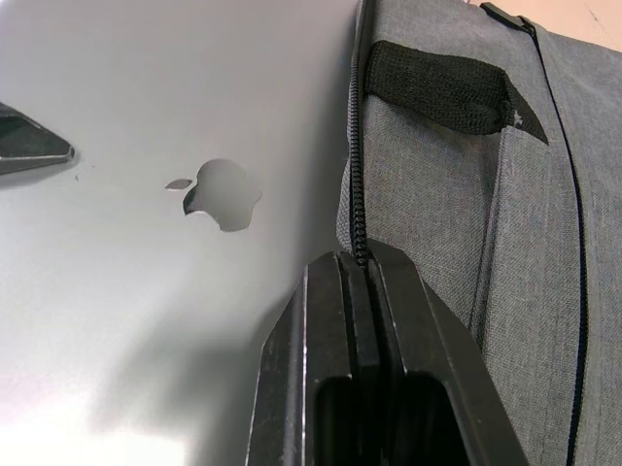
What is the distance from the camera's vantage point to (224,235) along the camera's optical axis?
112 mm

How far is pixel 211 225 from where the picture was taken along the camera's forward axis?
0.370 feet

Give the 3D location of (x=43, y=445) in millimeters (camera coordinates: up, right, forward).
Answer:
(-46, -57, 81)

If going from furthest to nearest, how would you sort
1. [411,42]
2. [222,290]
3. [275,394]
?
[411,42] → [222,290] → [275,394]

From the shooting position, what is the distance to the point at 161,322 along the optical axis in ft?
0.31

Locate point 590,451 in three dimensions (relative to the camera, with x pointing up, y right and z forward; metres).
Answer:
(-0.049, 0.063, 0.084)

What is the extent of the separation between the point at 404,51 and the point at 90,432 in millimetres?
142

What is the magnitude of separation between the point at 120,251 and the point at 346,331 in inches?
2.83

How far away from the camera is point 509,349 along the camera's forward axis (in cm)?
8.8

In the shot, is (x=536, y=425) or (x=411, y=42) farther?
(x=411, y=42)

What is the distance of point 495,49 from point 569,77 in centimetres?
4.0

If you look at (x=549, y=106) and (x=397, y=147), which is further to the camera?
(x=549, y=106)

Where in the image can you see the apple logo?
(219, 192)

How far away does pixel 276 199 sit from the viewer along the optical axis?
12.0 centimetres

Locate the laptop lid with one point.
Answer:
(147, 147)

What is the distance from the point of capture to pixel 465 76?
0.13m

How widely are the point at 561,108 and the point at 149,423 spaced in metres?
0.18

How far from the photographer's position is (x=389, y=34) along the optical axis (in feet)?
0.51

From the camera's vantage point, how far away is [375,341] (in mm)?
63
